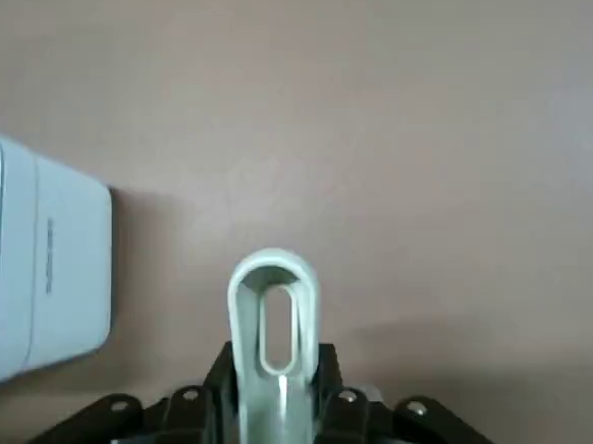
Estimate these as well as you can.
3D distance between pixel (x=306, y=111) and pixel (x=444, y=235): 150mm
3D distance between pixel (x=31, y=29) and pixel (x=74, y=14): 45mm
3D distance between pixel (x=166, y=405) and pixel (x=180, y=37): 339mm
pixel (x=329, y=385) depth (from camera): 115mm
farther from camera (pixel (x=31, y=29) vs pixel (x=444, y=235)): Pixel (x=31, y=29)
